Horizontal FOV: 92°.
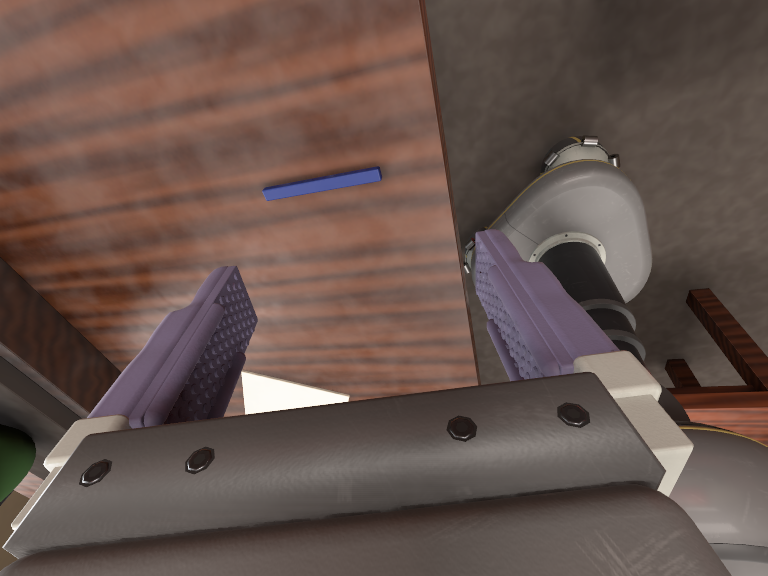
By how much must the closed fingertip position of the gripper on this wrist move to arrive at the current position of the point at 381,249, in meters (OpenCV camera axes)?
(0.007, -0.044, 0.311)

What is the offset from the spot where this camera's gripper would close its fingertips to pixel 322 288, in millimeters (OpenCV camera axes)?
(-77, 5, 366)

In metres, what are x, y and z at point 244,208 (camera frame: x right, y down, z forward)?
(-0.171, -0.097, 0.453)

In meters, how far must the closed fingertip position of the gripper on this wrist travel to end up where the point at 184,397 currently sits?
0.08

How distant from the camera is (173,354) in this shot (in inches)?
4.06

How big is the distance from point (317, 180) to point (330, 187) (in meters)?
0.02

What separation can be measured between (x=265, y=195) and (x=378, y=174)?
0.14 m

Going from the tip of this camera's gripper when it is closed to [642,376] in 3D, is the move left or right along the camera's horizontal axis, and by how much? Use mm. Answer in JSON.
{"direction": "right", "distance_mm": 61}

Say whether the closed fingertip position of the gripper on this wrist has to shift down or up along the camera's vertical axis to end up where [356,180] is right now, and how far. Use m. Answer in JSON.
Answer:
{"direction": "up", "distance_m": 0.112}

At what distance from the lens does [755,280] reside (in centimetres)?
126.6

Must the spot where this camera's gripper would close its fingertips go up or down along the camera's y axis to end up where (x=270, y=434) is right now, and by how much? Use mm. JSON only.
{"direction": "down", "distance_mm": 29}

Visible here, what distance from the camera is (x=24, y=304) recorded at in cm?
58.9

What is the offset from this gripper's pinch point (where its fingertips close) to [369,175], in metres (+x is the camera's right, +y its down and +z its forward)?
(-0.006, -0.116, 0.241)

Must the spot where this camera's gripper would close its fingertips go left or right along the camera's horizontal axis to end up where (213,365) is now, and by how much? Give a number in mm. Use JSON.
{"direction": "left", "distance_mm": 45}

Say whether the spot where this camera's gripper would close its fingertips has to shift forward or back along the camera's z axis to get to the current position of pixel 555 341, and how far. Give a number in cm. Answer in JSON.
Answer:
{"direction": "back", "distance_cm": 6.6}

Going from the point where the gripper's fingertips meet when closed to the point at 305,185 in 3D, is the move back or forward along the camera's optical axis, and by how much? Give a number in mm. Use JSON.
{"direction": "forward", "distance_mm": 258}

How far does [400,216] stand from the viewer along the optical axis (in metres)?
0.43

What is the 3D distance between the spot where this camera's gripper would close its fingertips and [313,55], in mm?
285

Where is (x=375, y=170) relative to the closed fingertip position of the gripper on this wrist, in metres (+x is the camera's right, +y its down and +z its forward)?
(0.001, -0.120, 0.237)
